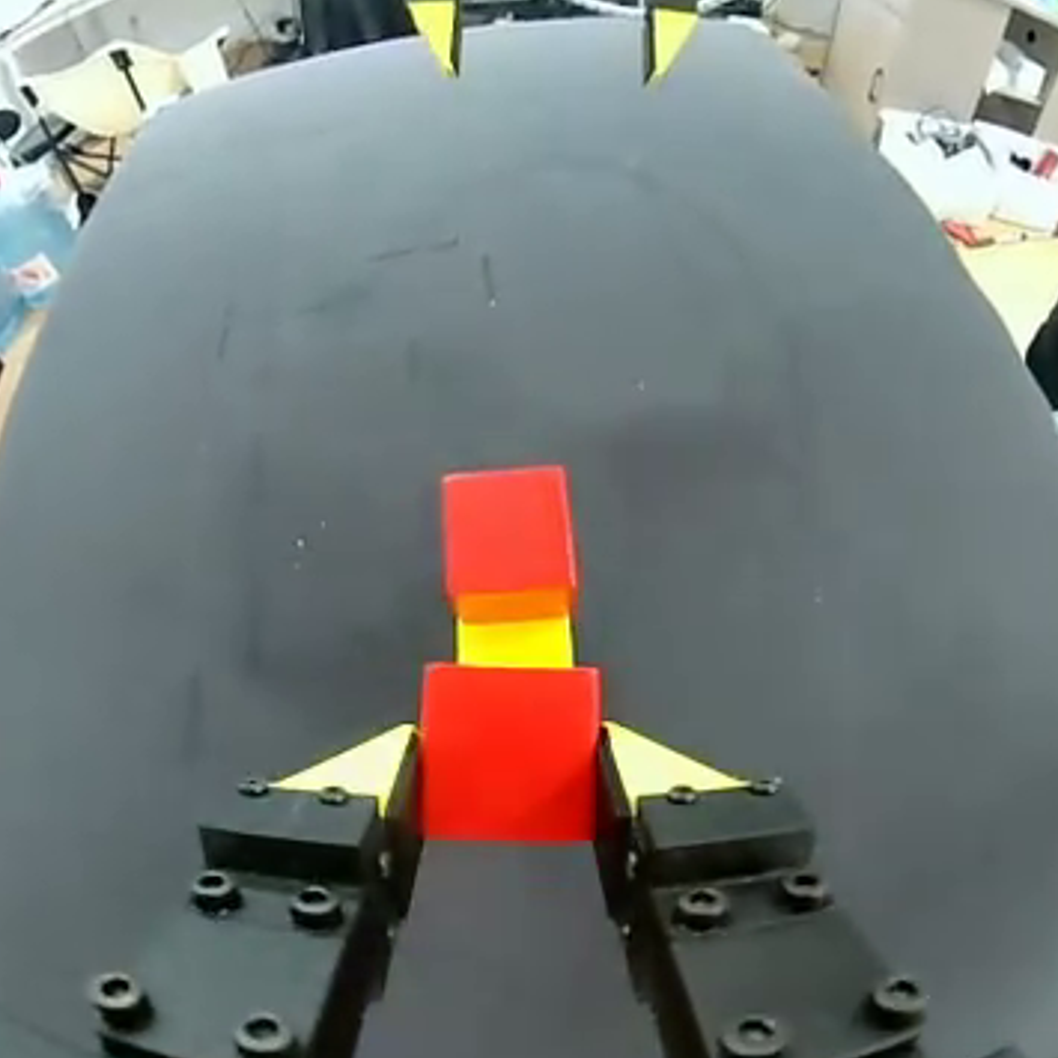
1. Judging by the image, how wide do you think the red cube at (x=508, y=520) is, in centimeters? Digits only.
3.0
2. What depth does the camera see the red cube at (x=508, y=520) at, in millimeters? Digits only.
151
